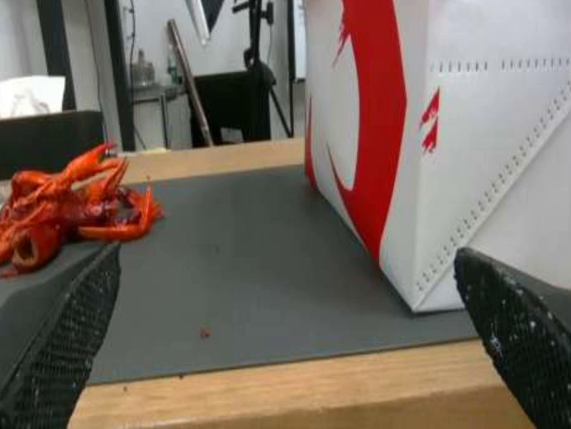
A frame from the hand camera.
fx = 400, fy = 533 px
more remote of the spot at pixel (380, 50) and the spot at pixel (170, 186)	spot at pixel (170, 186)
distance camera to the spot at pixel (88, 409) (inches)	7
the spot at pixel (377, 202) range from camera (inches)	10
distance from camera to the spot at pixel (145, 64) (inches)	72
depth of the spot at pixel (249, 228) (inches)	14
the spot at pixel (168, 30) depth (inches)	101
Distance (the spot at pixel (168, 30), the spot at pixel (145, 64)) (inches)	32
